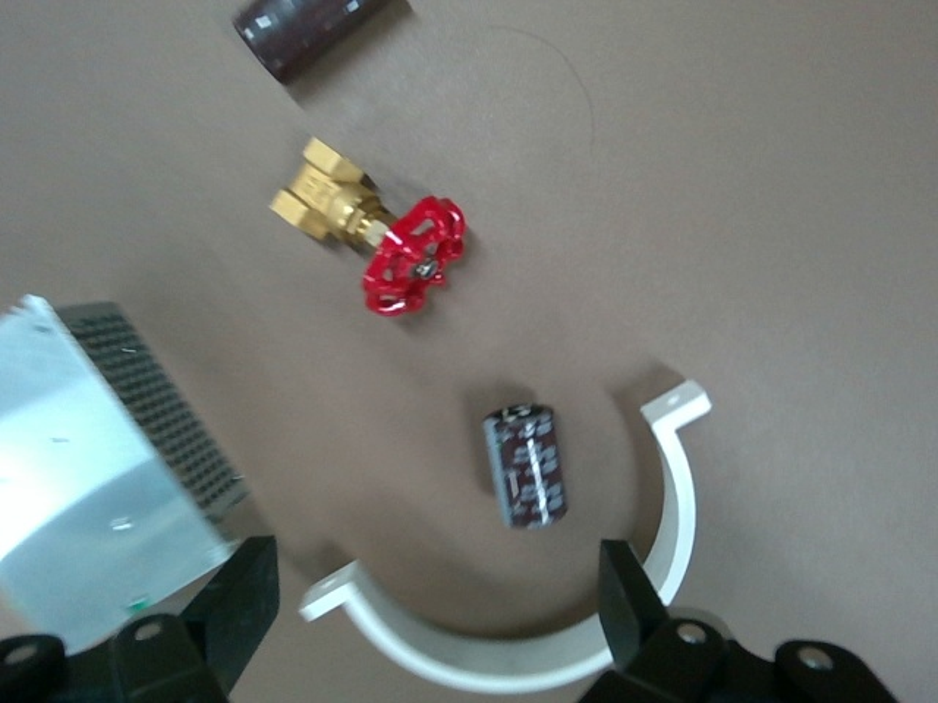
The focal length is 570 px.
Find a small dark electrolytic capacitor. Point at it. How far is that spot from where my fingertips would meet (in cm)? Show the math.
Where the fingertips would meet: pixel (438, 572), depth ≈ 16.4 cm
Small dark electrolytic capacitor: pixel (525, 465), depth ≈ 23.6 cm
Ahead = object depth − fingertip depth = 23.6 − 16.4 = 7.2 cm
Right of the fingertips ≈ 3.2 cm
Down from the fingertips ≈ -1.8 cm
Total distance = √(ahead² + right² + down²) = √(7.2² + 3.2² + (-1.8)²) = 8.1 cm
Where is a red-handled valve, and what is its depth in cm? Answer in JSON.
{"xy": [396, 248], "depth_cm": 19.9}
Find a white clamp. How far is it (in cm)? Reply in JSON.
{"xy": [673, 549], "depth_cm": 24.0}
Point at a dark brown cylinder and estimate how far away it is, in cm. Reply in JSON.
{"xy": [308, 30], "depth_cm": 21.6}
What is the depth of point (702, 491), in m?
0.26
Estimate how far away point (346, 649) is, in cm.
28.0
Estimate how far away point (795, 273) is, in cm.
24.0
